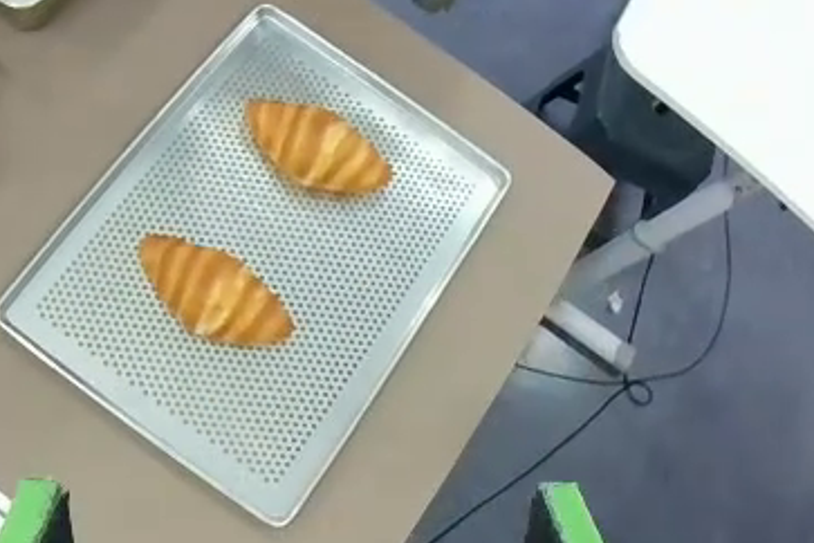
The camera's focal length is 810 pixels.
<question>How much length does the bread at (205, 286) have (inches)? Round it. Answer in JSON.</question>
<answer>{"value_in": 5}</answer>
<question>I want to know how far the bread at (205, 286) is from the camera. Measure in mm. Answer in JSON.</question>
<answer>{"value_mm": 660}</answer>
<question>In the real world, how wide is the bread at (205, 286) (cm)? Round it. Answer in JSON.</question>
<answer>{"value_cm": 7}</answer>
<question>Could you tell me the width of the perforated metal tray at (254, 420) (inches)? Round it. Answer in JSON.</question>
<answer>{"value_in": 12}</answer>
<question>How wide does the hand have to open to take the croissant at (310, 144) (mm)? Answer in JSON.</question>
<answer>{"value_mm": 68}</answer>
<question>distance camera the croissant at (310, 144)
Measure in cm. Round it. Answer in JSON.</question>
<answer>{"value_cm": 71}</answer>
